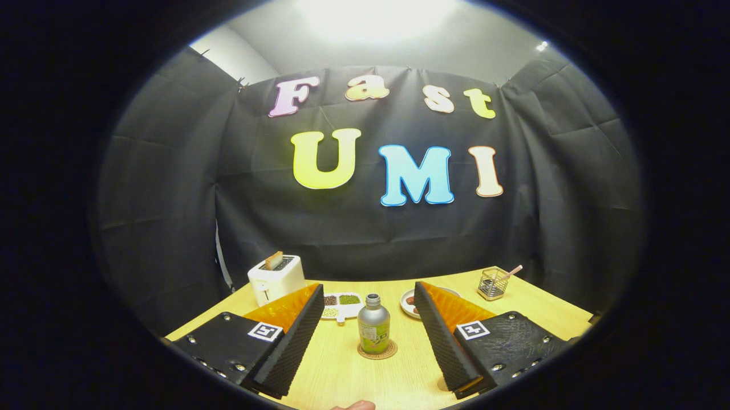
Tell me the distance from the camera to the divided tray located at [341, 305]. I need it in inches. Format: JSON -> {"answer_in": 19.5}
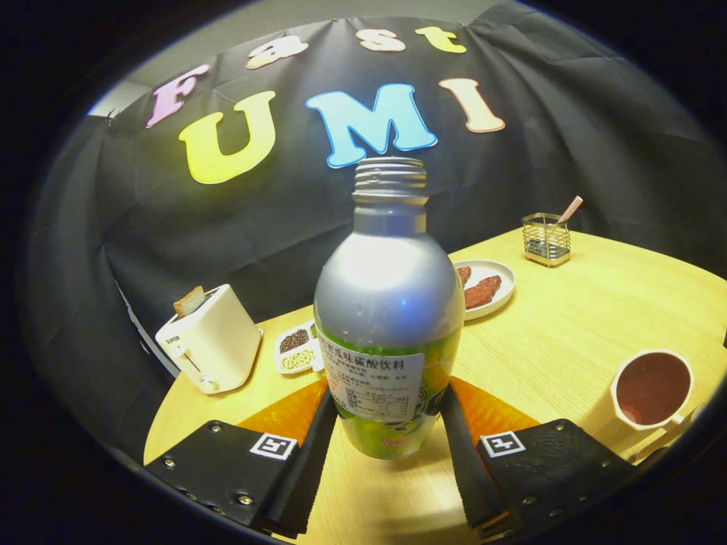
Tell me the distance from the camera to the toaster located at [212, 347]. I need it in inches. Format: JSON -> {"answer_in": 12.4}
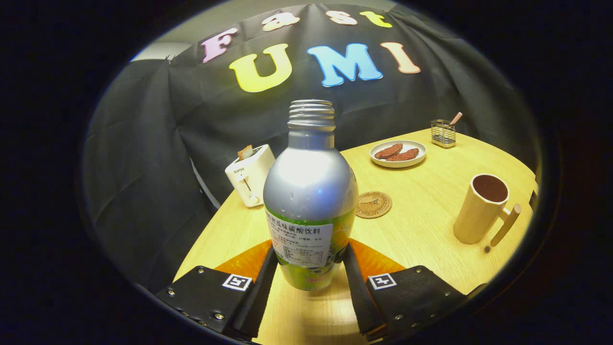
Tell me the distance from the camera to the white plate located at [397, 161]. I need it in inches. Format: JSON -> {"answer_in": 16.0}
